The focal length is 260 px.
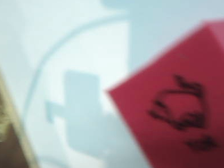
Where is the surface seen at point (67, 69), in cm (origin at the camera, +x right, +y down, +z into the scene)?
(-3.2, -1.1, 18.9)

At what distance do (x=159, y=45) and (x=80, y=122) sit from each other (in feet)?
0.284

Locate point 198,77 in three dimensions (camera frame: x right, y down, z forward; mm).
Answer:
(30, -2, 89)

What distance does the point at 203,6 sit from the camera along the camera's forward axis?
0.428ft

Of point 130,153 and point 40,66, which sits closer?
point 130,153

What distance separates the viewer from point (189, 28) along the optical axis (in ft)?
0.447

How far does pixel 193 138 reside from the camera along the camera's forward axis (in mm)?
96

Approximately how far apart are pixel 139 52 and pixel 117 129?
2.22 inches

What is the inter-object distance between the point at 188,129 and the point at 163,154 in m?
0.017

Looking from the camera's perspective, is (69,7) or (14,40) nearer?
(69,7)

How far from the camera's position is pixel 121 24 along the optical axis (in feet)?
0.516

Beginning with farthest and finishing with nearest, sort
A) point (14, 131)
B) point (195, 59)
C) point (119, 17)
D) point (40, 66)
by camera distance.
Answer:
point (14, 131) > point (40, 66) > point (119, 17) > point (195, 59)

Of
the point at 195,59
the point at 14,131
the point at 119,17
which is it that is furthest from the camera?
the point at 14,131

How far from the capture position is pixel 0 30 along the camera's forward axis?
219 millimetres

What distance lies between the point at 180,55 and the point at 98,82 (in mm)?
93

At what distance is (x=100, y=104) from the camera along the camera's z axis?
181 millimetres

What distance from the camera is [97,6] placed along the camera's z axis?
0.535ft

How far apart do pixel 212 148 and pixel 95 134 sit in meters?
0.109

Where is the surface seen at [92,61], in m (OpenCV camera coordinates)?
(-0.013, -0.015, 0.176)

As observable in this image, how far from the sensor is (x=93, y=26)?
0.168 m

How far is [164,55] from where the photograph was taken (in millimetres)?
94

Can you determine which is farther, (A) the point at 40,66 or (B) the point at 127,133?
(A) the point at 40,66

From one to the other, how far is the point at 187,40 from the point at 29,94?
0.537ft
